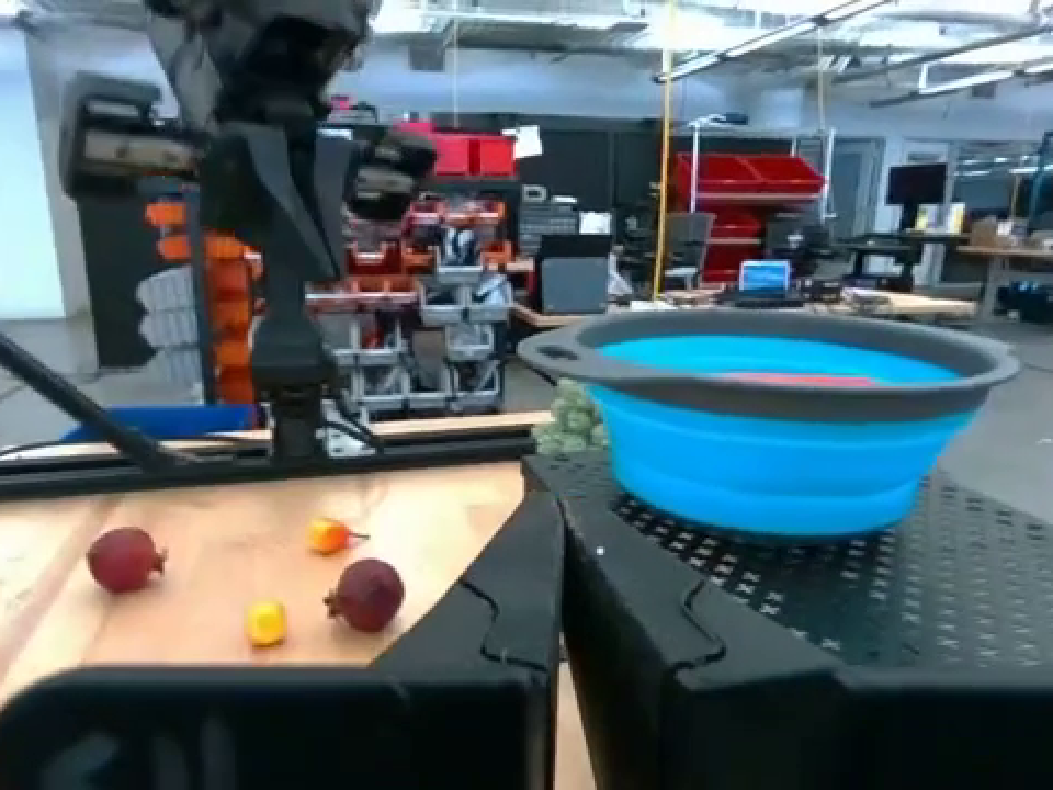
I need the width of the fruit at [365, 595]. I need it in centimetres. Probably around 4.5 cm.
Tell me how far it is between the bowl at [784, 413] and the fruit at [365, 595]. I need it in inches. Approximately 12.5 in.
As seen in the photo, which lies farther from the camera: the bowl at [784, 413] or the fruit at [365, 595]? My answer is the fruit.
